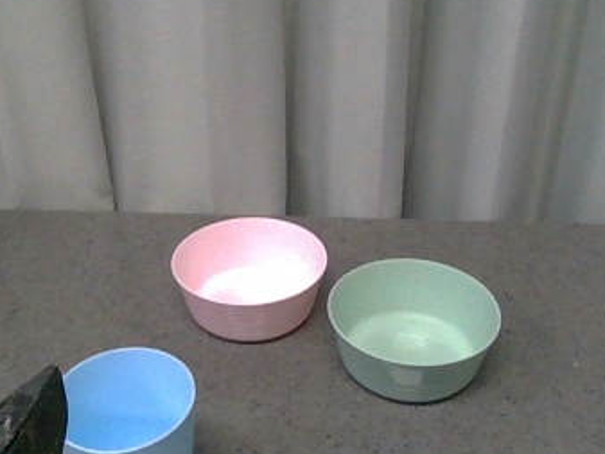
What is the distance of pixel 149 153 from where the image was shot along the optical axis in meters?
0.674

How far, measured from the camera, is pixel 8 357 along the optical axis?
52.0 centimetres

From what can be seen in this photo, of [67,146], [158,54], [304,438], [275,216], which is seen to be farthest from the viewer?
[275,216]

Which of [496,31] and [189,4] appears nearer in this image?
[189,4]

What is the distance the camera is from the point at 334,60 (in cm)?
62.7

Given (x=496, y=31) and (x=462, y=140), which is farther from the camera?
(x=462, y=140)

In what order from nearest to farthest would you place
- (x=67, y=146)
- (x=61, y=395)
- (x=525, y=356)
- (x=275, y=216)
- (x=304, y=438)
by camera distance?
1. (x=61, y=395)
2. (x=304, y=438)
3. (x=525, y=356)
4. (x=67, y=146)
5. (x=275, y=216)

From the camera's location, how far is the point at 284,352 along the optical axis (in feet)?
1.724

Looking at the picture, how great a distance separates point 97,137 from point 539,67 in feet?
1.340

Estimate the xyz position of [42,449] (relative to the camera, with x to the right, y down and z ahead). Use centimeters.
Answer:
(-3.3, 2.8, 8.9)

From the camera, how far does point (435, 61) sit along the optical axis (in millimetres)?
656

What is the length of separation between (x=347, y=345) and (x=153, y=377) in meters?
0.131

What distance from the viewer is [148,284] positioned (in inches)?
23.64

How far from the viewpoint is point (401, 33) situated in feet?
1.975

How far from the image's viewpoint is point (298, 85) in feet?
2.144

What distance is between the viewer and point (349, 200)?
70.1 centimetres

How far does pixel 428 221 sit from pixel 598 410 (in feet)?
0.872

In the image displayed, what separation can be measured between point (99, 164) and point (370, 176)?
0.259 metres

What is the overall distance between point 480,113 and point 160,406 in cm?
40.9

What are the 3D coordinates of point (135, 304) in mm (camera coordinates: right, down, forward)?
(-135, 63, 578)

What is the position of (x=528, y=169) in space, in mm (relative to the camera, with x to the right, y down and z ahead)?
(224, -57, 712)

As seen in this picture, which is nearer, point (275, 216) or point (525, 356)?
point (525, 356)

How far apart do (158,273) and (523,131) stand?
1.177 feet
